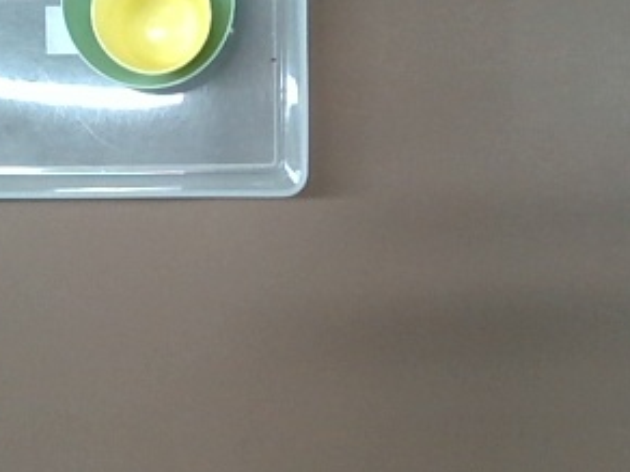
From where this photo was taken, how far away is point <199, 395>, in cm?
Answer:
64.2 cm
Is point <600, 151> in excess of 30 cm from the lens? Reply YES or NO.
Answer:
YES
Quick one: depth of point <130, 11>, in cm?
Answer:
57.5 cm
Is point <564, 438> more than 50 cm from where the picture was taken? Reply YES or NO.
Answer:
YES
